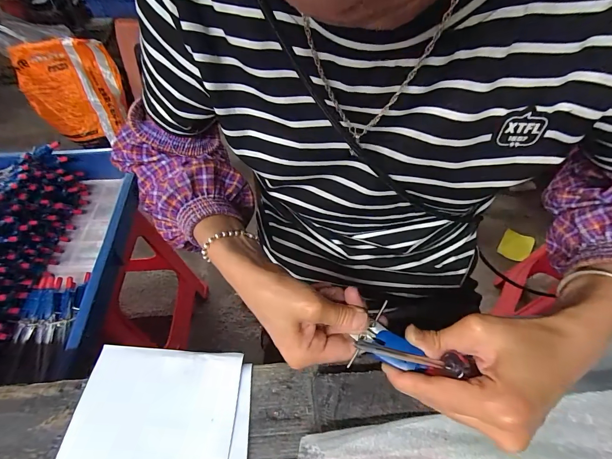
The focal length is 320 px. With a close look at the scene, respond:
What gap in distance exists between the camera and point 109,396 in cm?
26.7

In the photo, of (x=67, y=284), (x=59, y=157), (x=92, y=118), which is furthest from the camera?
(x=92, y=118)

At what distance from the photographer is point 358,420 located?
0.251 metres

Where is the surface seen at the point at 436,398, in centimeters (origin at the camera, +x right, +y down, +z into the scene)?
(8.4, 11.0, 21.2)

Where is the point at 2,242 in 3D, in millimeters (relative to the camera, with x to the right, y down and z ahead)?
(-421, 18, 434)

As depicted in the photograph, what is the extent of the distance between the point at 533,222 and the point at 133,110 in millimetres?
1259

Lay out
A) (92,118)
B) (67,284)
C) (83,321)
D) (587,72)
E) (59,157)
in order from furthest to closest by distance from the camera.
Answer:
(92,118) → (59,157) → (67,284) → (83,321) → (587,72)

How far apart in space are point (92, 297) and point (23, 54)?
118.1cm

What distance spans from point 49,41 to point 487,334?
5.228 ft

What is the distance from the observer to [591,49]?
0.577ft

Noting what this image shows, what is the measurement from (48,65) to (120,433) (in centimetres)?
138.3

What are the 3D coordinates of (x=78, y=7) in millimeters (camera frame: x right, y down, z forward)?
(-1336, -1299, 1831)

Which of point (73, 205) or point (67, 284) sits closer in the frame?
point (67, 284)

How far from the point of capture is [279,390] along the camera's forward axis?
0.279 meters

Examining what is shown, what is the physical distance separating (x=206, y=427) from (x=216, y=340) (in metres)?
0.697

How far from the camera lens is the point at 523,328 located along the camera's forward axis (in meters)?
0.214

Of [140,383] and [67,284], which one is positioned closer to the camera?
[140,383]

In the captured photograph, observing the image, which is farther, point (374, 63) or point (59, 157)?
point (59, 157)

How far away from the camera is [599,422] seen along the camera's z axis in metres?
0.239

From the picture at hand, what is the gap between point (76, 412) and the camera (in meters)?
0.258

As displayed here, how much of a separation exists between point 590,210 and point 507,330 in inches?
6.07

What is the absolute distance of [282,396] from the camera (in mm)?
277

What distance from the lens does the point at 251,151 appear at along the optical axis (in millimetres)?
288
